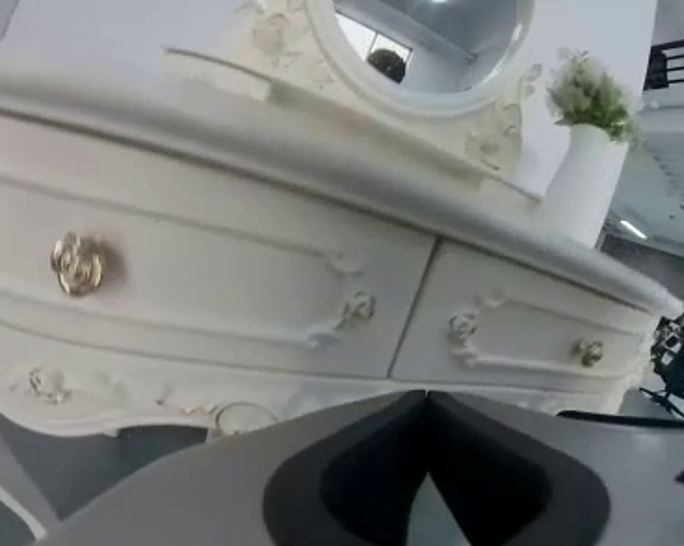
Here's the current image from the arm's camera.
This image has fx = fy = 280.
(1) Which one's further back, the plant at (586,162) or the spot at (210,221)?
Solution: The plant at (586,162)
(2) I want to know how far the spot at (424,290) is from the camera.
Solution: ~19.5 centimeters
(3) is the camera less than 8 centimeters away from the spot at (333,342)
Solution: No
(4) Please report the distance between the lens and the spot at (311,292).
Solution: ~18.1 centimeters
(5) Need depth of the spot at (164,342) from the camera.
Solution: ~17.4 centimeters
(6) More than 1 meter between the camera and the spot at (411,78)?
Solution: No
